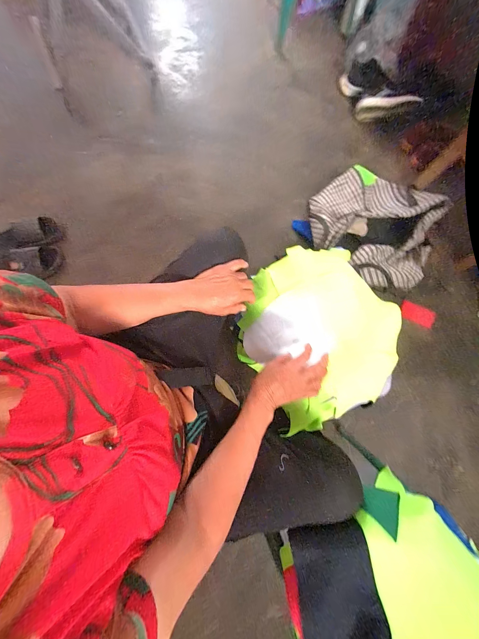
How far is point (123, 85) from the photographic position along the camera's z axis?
3.356 feet

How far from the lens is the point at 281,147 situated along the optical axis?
1024 millimetres

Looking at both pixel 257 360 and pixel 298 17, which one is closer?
pixel 257 360

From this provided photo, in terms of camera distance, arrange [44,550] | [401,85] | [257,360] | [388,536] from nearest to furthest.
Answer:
1. [44,550]
2. [388,536]
3. [257,360]
4. [401,85]

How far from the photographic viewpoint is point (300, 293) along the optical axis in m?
0.523

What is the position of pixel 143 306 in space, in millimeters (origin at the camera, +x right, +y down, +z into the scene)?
(-158, -22, 392)

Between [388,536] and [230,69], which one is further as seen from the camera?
[230,69]

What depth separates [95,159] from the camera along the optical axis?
1.021 metres

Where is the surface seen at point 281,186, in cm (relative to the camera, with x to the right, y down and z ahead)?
(17.7, -56.0, 99.9)

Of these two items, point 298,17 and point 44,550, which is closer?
point 44,550

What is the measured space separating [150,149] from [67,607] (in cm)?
127.3

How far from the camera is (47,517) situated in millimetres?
157

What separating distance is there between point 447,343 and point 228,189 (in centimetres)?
103.6

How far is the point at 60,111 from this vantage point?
1.005m

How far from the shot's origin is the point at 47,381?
0.210 m

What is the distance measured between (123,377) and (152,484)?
12.3cm

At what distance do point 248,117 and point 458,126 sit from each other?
0.788 m

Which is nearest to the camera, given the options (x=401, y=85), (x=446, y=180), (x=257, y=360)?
(x=257, y=360)

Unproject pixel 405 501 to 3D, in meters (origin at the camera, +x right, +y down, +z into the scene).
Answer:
(0.283, 0.309, 0.405)

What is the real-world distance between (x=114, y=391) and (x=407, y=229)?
104.3cm

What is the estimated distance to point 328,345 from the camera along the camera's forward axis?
1.663 feet

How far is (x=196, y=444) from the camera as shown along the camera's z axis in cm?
37.7

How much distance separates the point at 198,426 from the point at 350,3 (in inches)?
67.55
